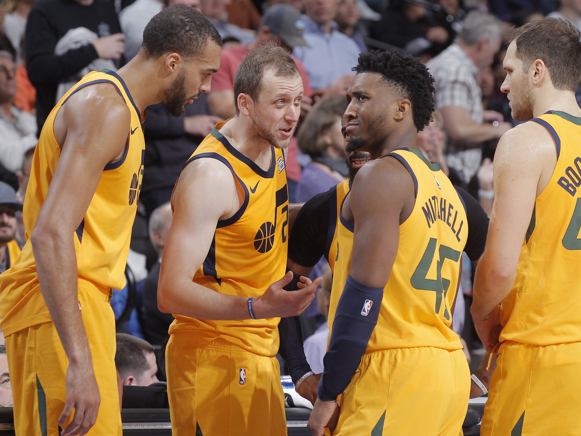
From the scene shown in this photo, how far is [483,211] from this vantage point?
6.28 m

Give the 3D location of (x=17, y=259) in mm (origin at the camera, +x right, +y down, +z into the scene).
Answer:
(-1025, 156, 5478)

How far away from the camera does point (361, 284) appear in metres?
4.84

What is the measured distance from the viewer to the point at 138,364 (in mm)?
8412

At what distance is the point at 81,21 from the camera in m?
12.3

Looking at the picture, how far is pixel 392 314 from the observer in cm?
507

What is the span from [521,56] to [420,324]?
1.28 metres

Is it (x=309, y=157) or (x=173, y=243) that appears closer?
(x=173, y=243)

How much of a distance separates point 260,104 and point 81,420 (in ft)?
6.37

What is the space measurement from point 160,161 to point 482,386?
6436mm

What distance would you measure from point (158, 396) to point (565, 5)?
15803 mm

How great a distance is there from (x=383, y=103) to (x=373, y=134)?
0.12m

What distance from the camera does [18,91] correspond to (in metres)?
15.8

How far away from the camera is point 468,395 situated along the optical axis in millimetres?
5299

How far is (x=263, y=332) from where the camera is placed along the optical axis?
6221mm

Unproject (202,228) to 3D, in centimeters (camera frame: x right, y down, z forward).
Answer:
(-35, 4, 578)

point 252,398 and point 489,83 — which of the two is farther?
point 489,83

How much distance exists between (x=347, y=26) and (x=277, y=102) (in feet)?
36.6

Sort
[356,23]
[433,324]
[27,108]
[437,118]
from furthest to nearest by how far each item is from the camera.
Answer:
[356,23] > [27,108] > [437,118] > [433,324]

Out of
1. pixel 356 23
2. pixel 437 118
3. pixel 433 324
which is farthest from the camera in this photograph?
pixel 356 23

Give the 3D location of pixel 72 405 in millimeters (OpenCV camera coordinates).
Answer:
(-721, 619, 4816)

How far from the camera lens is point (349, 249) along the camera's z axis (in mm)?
5381

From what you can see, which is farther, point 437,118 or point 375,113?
point 437,118
